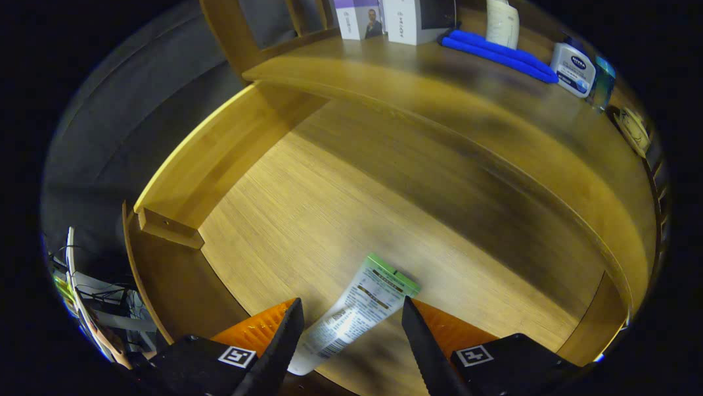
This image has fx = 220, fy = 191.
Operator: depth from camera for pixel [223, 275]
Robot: roughly 18.8 cm
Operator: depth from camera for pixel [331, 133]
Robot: roughly 25.9 cm
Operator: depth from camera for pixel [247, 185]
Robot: roughly 23.9 cm
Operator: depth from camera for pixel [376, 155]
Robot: roughly 23.4 cm
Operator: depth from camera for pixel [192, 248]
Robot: roughly 19.4 cm
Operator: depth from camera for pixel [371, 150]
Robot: roughly 23.8 cm
